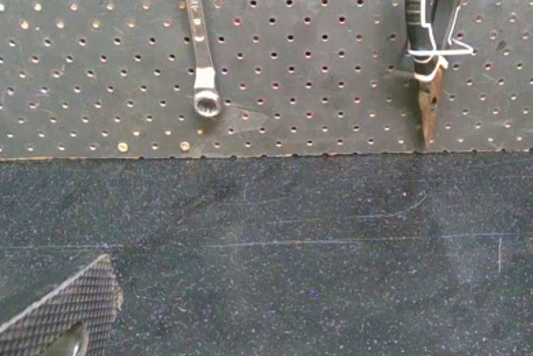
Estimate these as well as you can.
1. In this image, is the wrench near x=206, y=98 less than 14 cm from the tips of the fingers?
No
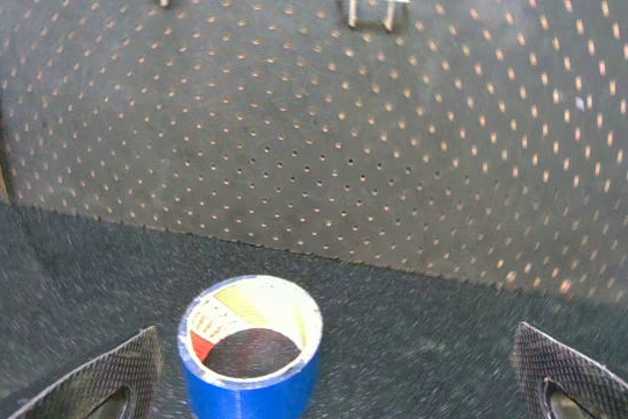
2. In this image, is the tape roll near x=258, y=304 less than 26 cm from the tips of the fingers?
Yes
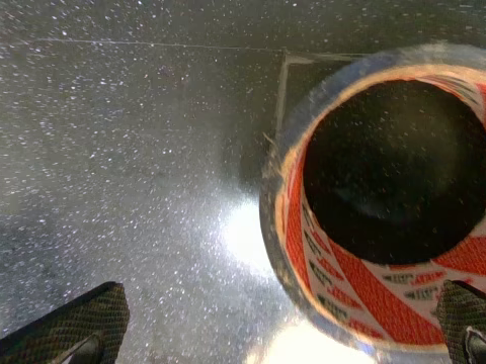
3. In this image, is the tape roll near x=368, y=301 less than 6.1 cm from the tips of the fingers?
Yes
